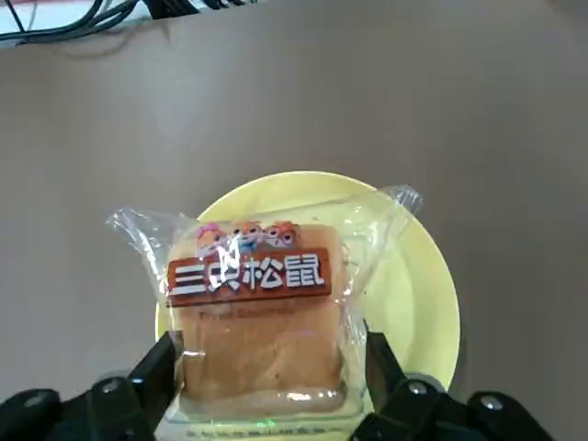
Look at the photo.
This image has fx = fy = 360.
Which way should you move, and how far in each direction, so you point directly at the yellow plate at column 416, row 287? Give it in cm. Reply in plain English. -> To face the yellow plate at column 416, row 287 head-on, the hand should translate 8.5 cm to the right and 0.2 cm up.
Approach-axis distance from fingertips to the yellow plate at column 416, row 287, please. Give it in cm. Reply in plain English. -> Looking down the gripper's axis, the fingertips are behind the yellow plate at column 416, row 287 by 7.6 cm.
